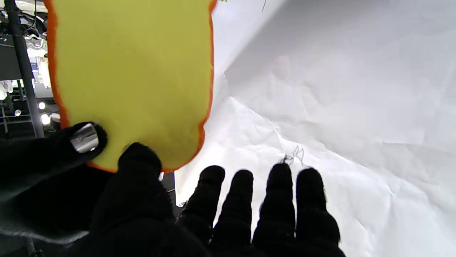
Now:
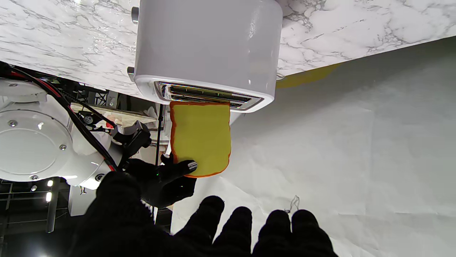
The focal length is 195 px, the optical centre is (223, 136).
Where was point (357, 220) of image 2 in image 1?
[408, 149]
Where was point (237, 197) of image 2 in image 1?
[249, 120]
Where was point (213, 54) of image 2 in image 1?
out of view
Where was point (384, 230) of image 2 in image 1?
[442, 162]
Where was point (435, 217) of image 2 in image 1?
out of view
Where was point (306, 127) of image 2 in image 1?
[360, 24]
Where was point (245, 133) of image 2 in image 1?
[263, 37]
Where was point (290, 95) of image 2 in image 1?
out of view
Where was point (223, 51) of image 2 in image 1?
out of view
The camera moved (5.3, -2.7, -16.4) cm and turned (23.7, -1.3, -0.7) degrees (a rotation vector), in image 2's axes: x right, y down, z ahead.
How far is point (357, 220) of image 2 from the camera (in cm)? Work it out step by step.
In image 1: (408, 149)
Lens distortion: small
With the camera's turn undone = (408, 149) rotated by (-23.7, 1.3, 0.7) degrees = (441, 242)
Disparity in x = 441 − 357 = 84 px
Pixels from centre = 441 − 223 = 218 px
Depth = (focal length × move right − pixels from centre × move ahead) / disparity = (195 × 5.3 − 218 × (-16.4)) / 84 = (1033.5 − (-3575.2)) / 84 = 4608.7 / 84 = 54.9 cm
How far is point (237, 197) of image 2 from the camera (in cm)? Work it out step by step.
In image 1: (249, 120)
Lens distortion: small
With the camera's turn undone = (249, 120) rotated by (-23.7, 1.3, 0.7) degrees = (255, 204)
Disparity in x = 255 − 237 = 18 px
Pixels from centre = 255 − 223 = 32 px
Depth = (focal length × move right − pixels from centre × move ahead) / disparity = (195 × 5.3 − 32 × (-16.4)) / 18 = (1033.5 − (-524.8)) / 18 = 1558.3 / 18 = 86.6 cm
